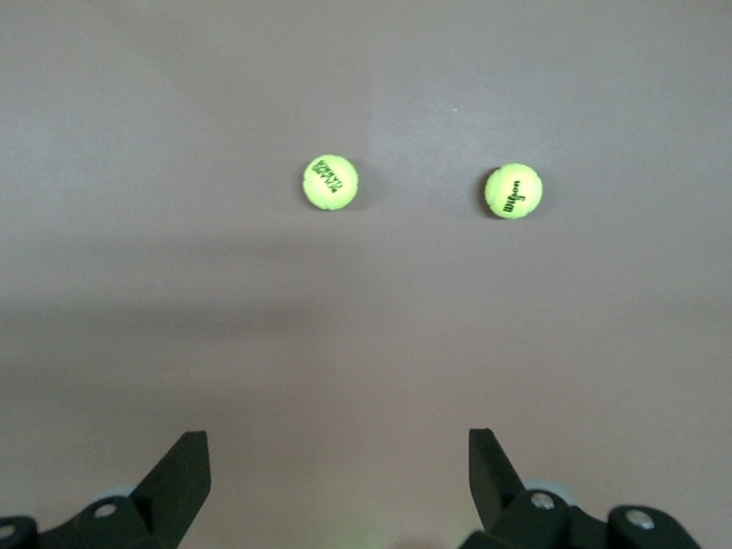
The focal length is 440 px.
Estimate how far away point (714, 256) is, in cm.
60.8
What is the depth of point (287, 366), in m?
0.638
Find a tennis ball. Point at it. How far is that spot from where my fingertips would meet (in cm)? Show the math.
Where the fingertips would meet: at (339, 437), depth ≈ 16.4 cm
Tennis ball: at (332, 176), depth ≈ 53.3 cm
Forward = object depth − fingertip depth = 53.3 − 16.4 = 36.9 cm
Right of the fingertips ≈ -3.3 cm
Down from the fingertips ≈ -18.0 cm
Straight-line distance = √(forward² + right² + down²) = √(36.9² + (-3.3)² + (-18.0)²) = 41.2 cm
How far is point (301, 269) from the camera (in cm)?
61.3
